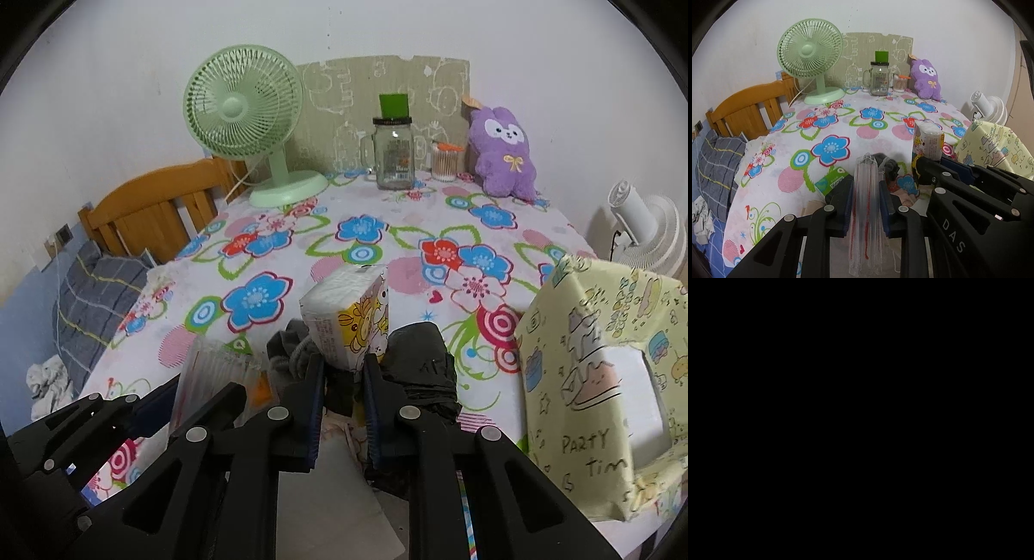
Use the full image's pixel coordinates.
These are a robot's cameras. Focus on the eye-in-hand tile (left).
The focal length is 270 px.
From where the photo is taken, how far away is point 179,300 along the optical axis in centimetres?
30.9

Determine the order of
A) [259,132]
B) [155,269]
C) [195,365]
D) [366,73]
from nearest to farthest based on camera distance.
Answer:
[195,365] → [259,132] → [366,73] → [155,269]

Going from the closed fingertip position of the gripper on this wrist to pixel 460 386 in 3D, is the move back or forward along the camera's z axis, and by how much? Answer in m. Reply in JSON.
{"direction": "forward", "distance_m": 0.055}

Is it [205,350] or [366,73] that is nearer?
[205,350]

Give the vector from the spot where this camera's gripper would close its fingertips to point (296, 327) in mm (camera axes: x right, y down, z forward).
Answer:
(-36, -11, 70)

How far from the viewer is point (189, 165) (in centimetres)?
58.8

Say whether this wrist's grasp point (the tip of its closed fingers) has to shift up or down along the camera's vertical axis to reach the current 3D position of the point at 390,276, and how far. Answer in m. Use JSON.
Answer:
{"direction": "up", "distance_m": 0.057}

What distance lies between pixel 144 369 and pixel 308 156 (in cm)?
56.9

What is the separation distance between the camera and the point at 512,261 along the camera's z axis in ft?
0.927

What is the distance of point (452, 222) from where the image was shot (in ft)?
1.192

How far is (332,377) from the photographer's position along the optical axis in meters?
0.118

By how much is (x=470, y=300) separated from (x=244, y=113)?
41.5cm

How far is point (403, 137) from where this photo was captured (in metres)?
0.401

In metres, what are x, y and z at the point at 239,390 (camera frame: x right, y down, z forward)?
(-0.052, 0.048, 0.120)

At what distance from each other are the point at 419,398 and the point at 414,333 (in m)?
0.049

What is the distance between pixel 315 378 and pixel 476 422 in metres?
0.138

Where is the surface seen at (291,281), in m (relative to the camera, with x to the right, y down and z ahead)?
(-0.059, -0.016, 0.306)

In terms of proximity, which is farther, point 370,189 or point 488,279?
point 370,189

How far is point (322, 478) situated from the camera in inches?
5.81

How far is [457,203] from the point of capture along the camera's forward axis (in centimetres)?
41.4

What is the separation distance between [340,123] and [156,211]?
659 millimetres

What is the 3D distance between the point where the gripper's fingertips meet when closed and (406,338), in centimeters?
5.5

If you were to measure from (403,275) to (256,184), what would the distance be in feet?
1.433

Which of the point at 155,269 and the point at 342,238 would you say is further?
the point at 155,269

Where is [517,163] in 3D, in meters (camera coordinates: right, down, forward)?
(0.340, -0.256, 0.380)

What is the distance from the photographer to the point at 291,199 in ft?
1.581

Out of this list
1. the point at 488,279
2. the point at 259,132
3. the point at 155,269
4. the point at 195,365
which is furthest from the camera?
the point at 155,269
